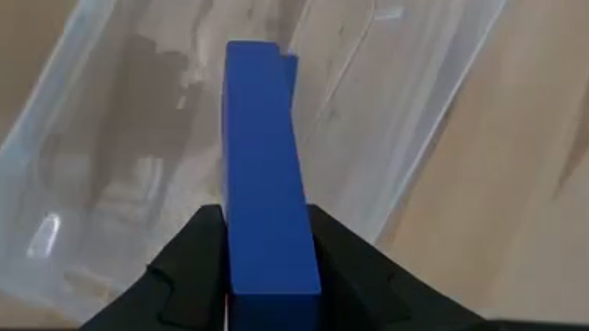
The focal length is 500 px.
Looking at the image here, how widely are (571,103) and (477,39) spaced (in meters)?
0.078

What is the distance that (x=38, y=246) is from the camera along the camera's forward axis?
23.7 cm

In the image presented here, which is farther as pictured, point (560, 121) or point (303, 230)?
point (560, 121)

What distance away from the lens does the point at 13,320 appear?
0.240 metres

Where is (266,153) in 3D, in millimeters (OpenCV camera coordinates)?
(-6, -3, 100)

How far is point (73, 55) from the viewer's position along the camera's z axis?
22.5cm

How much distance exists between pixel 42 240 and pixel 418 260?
8.41 inches

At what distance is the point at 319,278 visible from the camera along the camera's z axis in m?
0.081

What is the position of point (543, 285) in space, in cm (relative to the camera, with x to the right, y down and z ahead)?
(15.7, 7.6, 35.2)

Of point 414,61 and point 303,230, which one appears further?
point 414,61

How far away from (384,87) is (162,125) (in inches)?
4.84

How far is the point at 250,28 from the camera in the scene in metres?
0.252

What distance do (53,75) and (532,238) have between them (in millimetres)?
299

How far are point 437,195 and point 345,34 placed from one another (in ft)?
0.361

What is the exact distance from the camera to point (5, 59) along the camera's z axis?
21.4cm

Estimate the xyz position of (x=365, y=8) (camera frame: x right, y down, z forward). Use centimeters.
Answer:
(3.7, -8.3, 27.1)

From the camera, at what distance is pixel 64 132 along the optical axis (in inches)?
9.07

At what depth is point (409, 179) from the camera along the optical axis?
0.302 m

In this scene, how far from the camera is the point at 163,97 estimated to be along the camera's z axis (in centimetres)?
24.4

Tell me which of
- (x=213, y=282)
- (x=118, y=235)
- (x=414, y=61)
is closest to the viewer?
(x=213, y=282)

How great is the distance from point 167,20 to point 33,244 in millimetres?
130

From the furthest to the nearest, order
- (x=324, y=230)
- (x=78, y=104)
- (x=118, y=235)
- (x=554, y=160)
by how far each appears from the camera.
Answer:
(x=554, y=160) > (x=118, y=235) > (x=78, y=104) > (x=324, y=230)

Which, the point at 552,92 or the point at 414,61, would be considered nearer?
the point at 414,61
